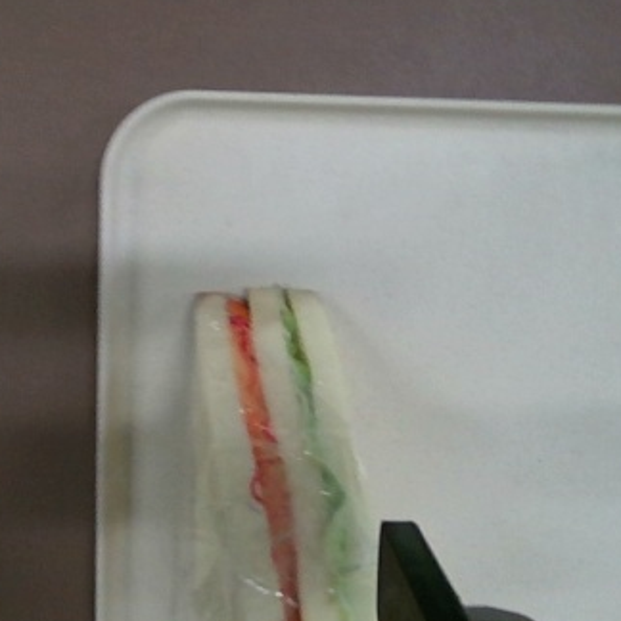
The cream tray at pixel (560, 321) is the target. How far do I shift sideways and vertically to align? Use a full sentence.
The alignment correction needed for the cream tray at pixel (560, 321) in the gripper frame is 143 mm right and 21 mm up.
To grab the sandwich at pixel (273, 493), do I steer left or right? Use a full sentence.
In the photo, the sandwich at pixel (273, 493) is found to the right of the gripper.
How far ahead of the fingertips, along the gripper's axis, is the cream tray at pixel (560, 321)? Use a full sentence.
The along-axis distance from the fingertips to the cream tray at pixel (560, 321) works out to 126 mm.
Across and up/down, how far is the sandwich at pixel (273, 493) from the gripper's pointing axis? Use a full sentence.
Aligning the claw with the sandwich at pixel (273, 493) in gripper coordinates takes 29 mm right and 23 mm down.
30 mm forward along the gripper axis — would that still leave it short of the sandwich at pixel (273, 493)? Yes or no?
Yes
